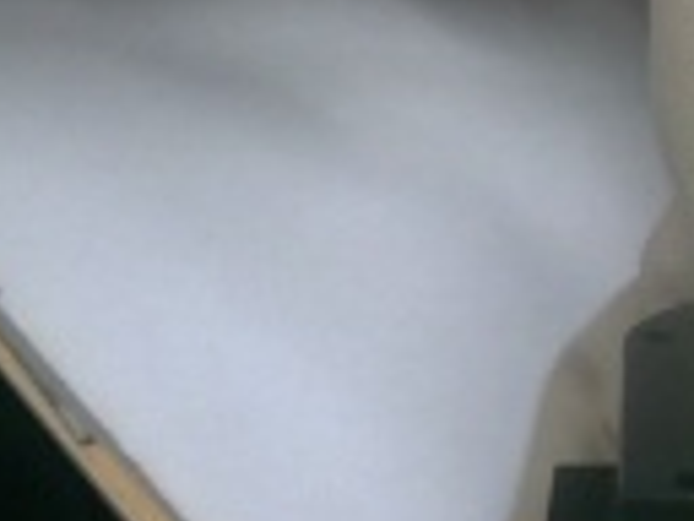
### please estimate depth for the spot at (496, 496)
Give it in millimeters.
140 mm

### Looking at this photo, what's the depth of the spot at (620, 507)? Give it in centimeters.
7.5 cm

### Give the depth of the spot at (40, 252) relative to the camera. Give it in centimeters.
18.7 cm

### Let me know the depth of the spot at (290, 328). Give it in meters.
0.167 m

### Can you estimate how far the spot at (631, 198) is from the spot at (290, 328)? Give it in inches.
2.1 in

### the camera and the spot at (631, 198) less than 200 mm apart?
yes

